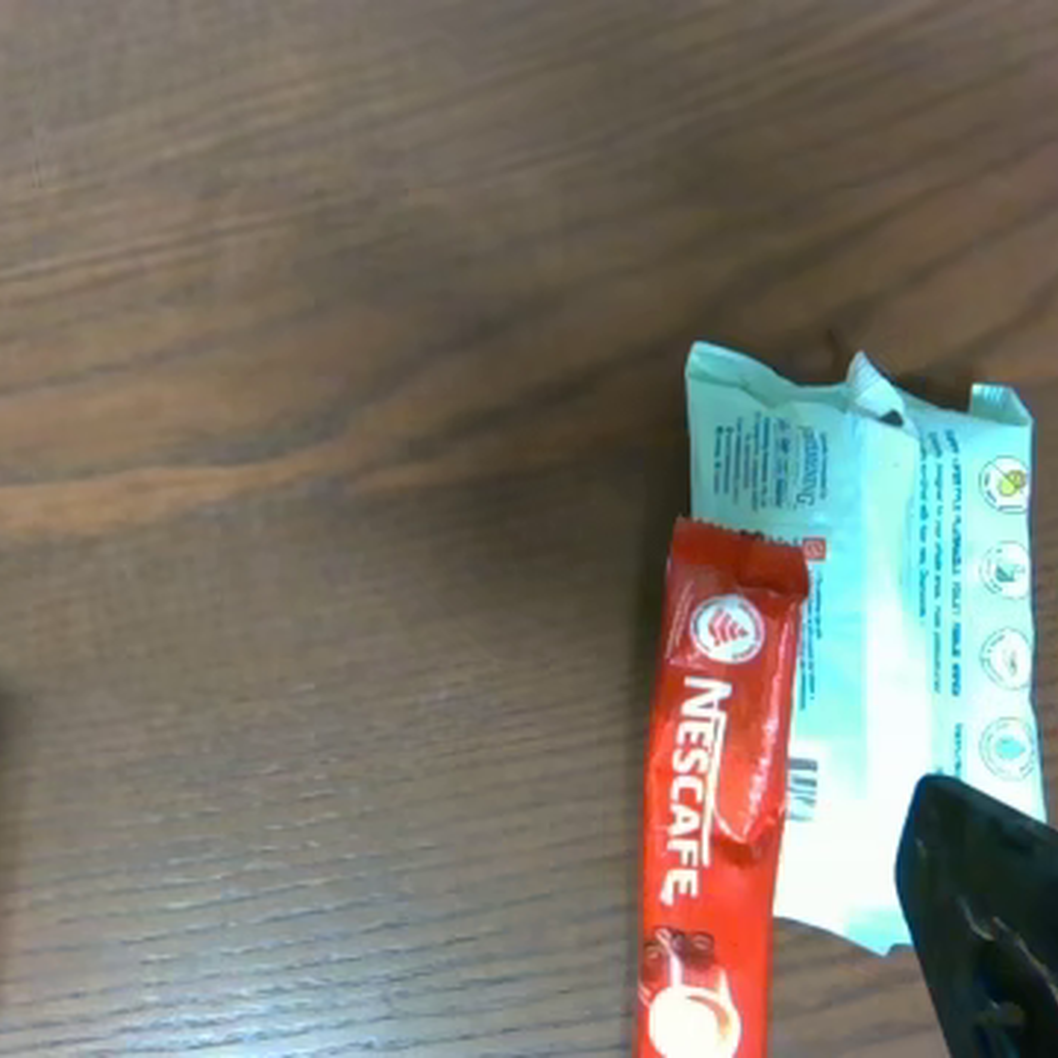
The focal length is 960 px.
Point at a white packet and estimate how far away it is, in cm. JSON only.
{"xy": [824, 459], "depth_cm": 21.8}
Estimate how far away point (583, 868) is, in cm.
22.4
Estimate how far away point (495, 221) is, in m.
0.268
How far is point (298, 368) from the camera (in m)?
0.264
